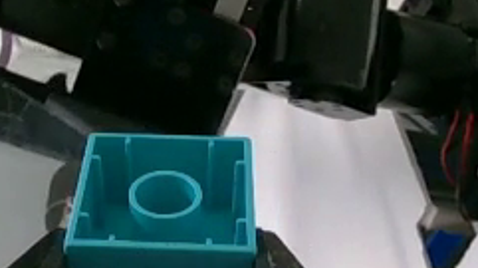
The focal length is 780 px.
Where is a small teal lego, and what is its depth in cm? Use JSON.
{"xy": [161, 235], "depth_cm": 13.5}
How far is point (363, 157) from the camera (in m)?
0.635
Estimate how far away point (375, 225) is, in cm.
60.1
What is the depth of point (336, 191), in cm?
67.5
